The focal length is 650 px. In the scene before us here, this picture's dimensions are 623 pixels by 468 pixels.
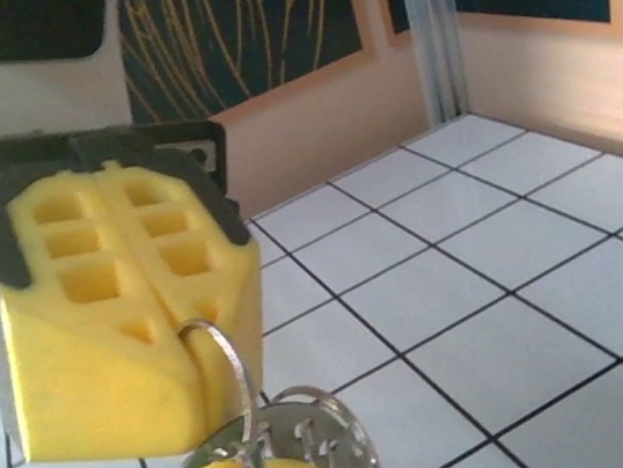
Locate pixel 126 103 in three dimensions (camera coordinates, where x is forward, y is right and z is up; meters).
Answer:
(0.174, -0.051, 0.036)

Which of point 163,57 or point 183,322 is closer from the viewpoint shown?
point 183,322

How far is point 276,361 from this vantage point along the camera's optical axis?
0.507 meters

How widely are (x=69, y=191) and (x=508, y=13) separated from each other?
26.57 inches

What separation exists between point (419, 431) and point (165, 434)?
33.8 centimetres

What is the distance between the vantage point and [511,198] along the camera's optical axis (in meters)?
0.619

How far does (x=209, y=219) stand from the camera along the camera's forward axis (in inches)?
5.15

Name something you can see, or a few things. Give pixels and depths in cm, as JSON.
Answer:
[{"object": "perforated metal disc", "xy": [307, 432], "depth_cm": 11.0}]

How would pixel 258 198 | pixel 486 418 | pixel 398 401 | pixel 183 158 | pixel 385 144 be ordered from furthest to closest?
pixel 385 144, pixel 258 198, pixel 398 401, pixel 486 418, pixel 183 158

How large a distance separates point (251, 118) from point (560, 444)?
49.6 centimetres

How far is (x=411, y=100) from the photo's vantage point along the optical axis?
0.837 m

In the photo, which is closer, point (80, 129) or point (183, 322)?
point (183, 322)

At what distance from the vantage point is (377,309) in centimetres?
53.0

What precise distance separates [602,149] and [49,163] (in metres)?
0.626

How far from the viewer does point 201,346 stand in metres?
0.102

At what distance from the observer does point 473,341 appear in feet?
1.541

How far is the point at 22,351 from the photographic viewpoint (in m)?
0.101

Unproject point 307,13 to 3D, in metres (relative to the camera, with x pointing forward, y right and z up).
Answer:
(0.741, -0.006, 0.249)
